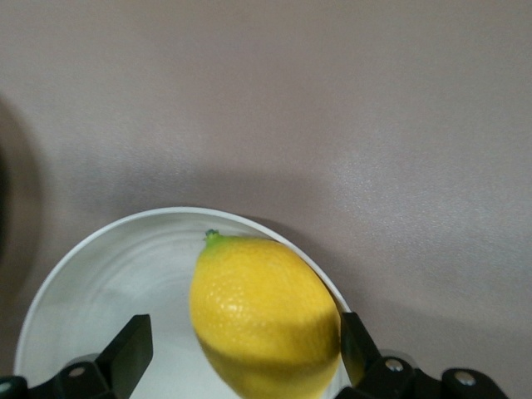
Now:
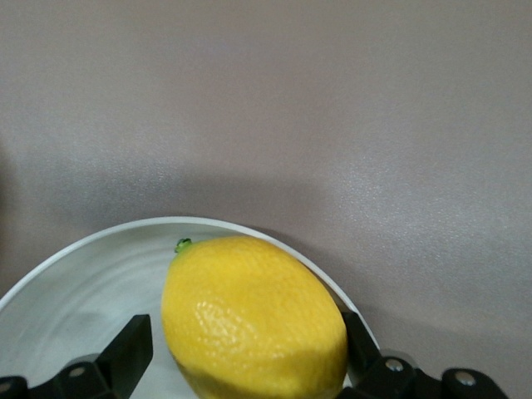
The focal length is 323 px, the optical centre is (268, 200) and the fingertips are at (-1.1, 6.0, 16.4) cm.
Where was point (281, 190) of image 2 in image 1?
[283, 184]
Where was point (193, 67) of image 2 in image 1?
[205, 73]
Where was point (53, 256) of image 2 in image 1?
[85, 239]
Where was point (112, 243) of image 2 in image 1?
[138, 228]
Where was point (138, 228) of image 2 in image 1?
[156, 215]
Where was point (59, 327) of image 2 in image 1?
[93, 300]
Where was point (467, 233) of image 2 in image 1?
[448, 222]
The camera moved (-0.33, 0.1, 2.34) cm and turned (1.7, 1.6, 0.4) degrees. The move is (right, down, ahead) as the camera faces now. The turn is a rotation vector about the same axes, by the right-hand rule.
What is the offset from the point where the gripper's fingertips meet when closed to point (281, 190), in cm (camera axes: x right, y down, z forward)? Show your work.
Same point in image 1: (283, 184)
Lens distortion: small
With the camera's turn undone = (283, 184) rotated by (-1.7, -1.6, -0.4) degrees = (274, 194)
Shift in x = 274 - 281 = -7 px, too small to triangulate
Estimated depth ≈ 17.2 cm
Right of the camera = (x - centre x) · depth / focal length = (281 - 268) · 17.2 / 323 = 0.7 cm
Down from the camera = (y - centre y) · depth / focal length = (190 - 200) · 17.2 / 323 = -0.5 cm
From the fingertips = (right, down, depth) - fingertips = (0.7, -0.5, 17.2) - (-1.1, 6.0, 16.4) = (1.8, -6.5, 0.8) cm
Would closing now pinch that exact spot? no
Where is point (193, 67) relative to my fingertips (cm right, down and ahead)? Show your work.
Same point in image 1: (205, 73)
Lens distortion: small
With the camera's turn undone = (205, 73) rotated by (-1.7, -1.6, -0.4) degrees = (195, 84)
Shift in y = 84 - 67 = 17 px
Pixels from centre = 84 - 200 = -116 px
Depth = (focal length · move down - pixels from centre · move ahead) / shift = (323 · 0.1 - (-116) · 2.34) / 17 = (32.3 - (-271.44)) / 17 = 303.74 / 17 = 17.9 cm
Right of the camera = (x - centre x) · depth / focal length = (193 - 268) · 17.9 / 323 = -4.2 cm
Down from the camera = (y - centre y) · depth / focal length = (67 - 200) · 17.9 / 323 = -7.4 cm
From the fingertips = (right, down, depth) - fingertips = (-4.2, -7.4, 17.9) - (-1.1, 6.0, 16.4) = (-3.1, -13.4, 1.5) cm
Would closing now pinch that exact spot? no
